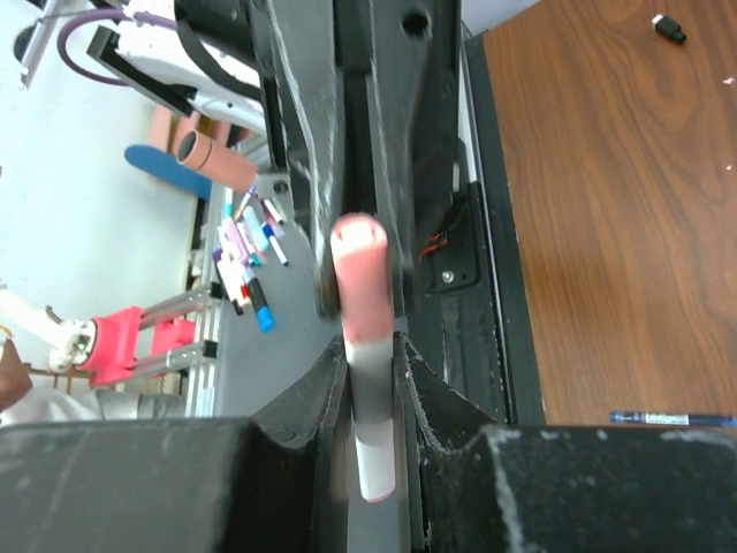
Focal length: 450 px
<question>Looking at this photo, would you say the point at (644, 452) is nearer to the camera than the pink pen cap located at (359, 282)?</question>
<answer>Yes</answer>
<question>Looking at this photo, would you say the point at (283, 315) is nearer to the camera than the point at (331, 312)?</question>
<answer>No</answer>
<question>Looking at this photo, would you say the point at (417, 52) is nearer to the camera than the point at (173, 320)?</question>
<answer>Yes</answer>
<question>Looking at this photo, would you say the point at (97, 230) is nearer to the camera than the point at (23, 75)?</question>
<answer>No</answer>
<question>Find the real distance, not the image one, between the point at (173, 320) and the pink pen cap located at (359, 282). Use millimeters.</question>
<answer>Approx. 894 mm</answer>
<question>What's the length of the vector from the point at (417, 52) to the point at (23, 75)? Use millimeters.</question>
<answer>Approx. 927 mm</answer>
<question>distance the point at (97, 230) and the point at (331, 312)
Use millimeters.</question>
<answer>Approx. 2417 mm</answer>
